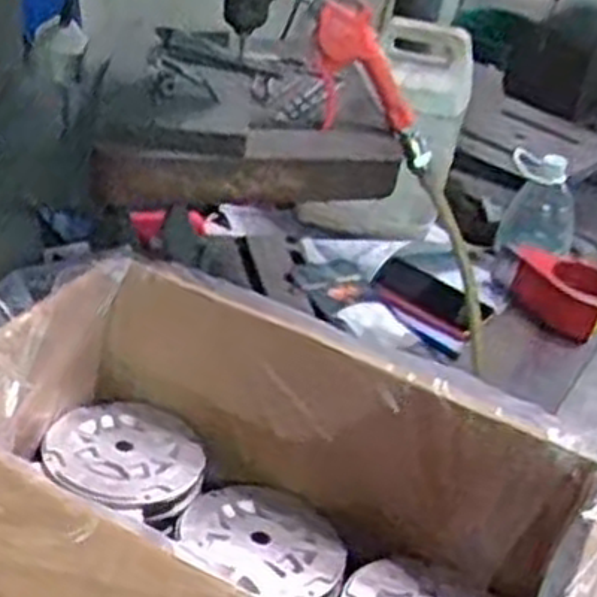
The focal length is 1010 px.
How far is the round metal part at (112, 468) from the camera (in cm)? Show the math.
Endpoints: (40, 461), (207, 461)
Real span ≈ 14.5 cm
Span in the image = 207 - 40 = 167 px
Depth = focal length · real span / span in the image = 1010 · 14.5 / 167 = 87.7 cm
